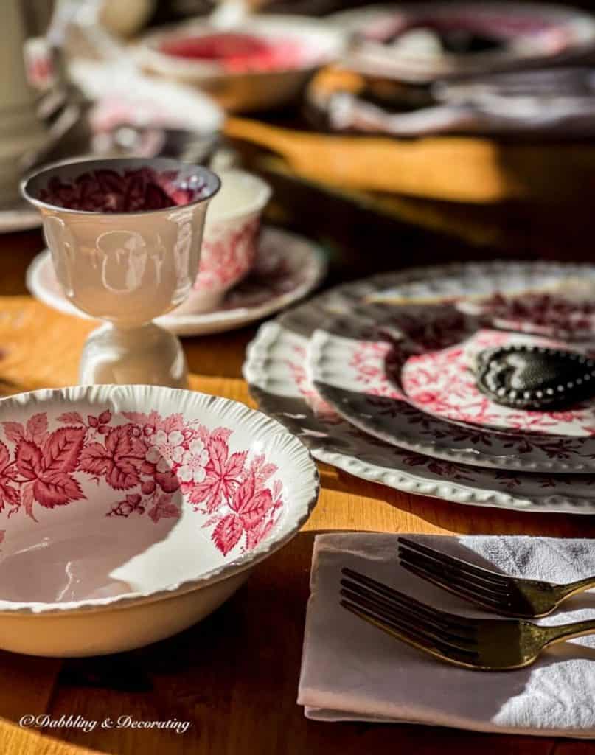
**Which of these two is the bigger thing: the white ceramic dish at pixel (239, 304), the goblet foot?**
The white ceramic dish

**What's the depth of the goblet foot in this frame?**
~28.4 inches

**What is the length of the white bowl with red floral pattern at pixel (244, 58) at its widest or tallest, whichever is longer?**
~5.8 inches

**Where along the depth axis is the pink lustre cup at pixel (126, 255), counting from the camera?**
~27.3 inches

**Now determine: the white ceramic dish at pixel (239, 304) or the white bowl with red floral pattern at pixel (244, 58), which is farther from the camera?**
The white bowl with red floral pattern

